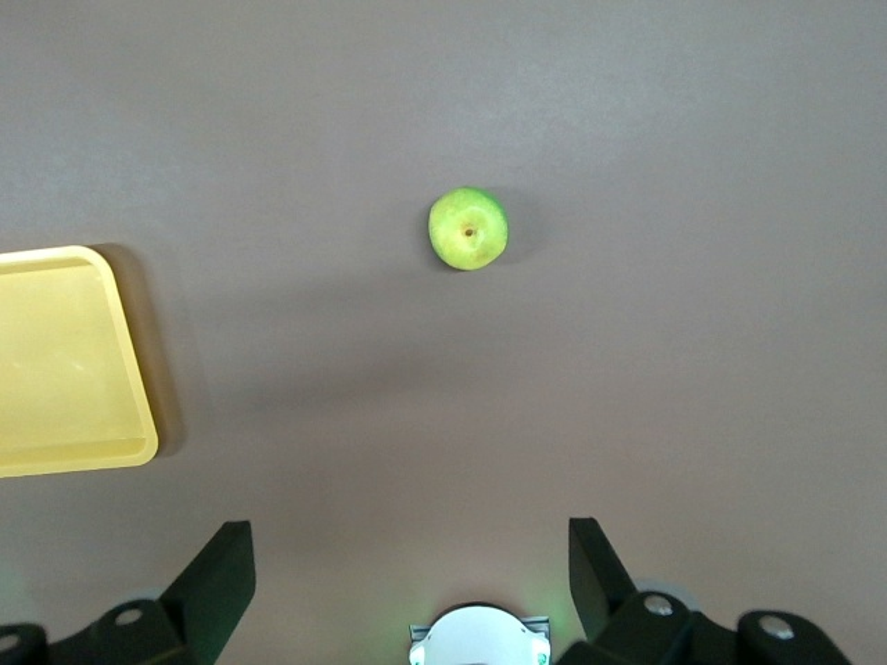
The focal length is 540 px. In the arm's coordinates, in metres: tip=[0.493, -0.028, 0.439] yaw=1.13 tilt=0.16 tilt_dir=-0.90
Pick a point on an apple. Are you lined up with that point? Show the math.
Apple: pixel (469, 229)
Going straight down, the gripper lands at: (460, 286)
Gap right in the image ≈ 0.010 m
Gap up in the image ≈ 0.066 m
Image right, in the arm's axes = (cos(yaw), sin(yaw)) = (cos(1.13), sin(1.13)) = (0.427, 0.904)
Image up, in the arm's axes = (-sin(yaw), cos(yaw)) = (-0.904, 0.427)
Move = gap right · image right + gap up · image up = 0.010 · (0.427, 0.904) + 0.066 · (-0.904, 0.427) = (-0.055, 0.037) m
Target = tip + move = (0.493, -0.028) + (-0.055, 0.037) = (0.438, 0.009) m
Length of the move = √((-0.055)² + 0.037²) = 0.066 m
Lined up (within 0.02 m)? 0.066 ≥ 0.02, so no
